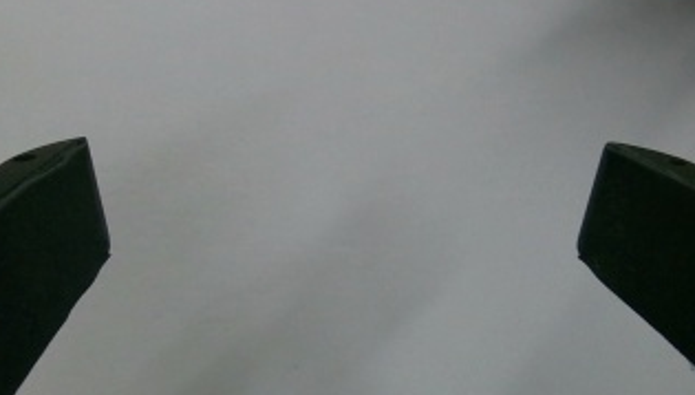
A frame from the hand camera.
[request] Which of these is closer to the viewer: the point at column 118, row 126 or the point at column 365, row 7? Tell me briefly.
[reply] The nearer one is the point at column 118, row 126.
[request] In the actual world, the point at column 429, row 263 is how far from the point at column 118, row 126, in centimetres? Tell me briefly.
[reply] My estimate is 13.6 cm.
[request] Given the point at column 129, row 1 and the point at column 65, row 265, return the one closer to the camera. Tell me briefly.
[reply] The point at column 65, row 265, it seems.
